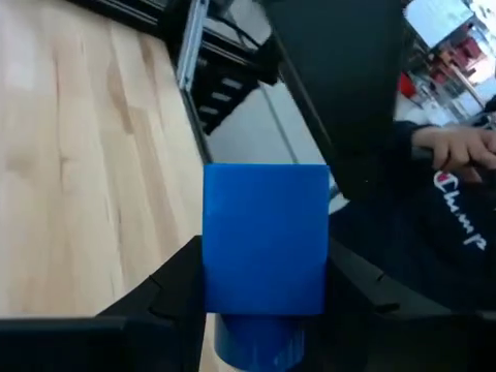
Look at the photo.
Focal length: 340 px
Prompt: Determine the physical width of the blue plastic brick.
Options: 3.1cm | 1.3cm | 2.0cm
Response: 3.1cm

